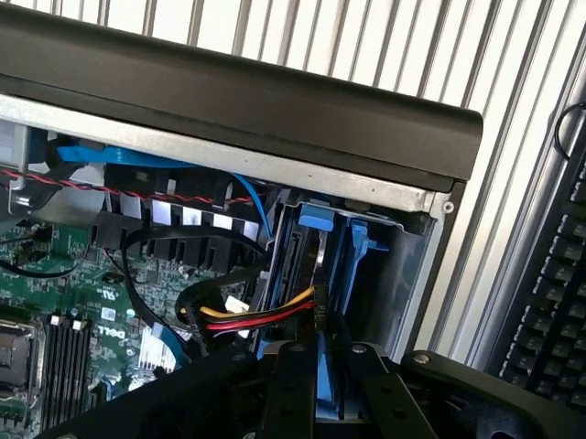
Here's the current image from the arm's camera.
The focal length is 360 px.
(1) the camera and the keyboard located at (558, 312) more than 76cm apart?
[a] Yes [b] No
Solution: b
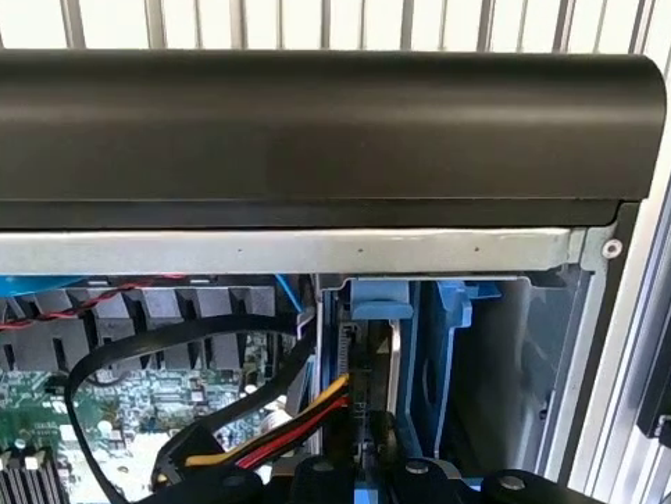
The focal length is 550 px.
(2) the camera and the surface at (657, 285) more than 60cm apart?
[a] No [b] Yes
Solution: a
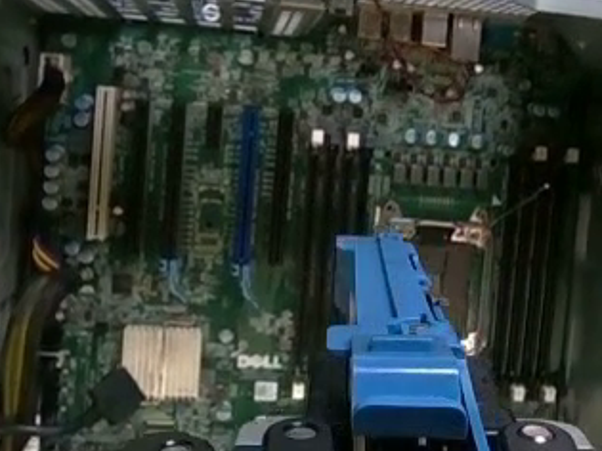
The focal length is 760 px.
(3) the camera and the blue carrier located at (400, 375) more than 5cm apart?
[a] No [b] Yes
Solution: b
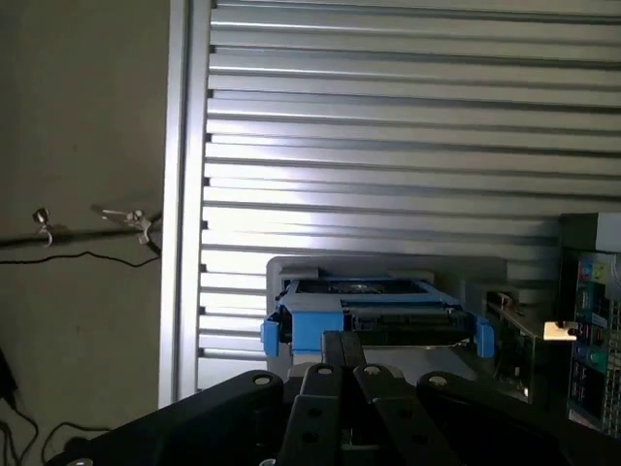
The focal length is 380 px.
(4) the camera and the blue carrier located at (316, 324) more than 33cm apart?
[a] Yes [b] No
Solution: b
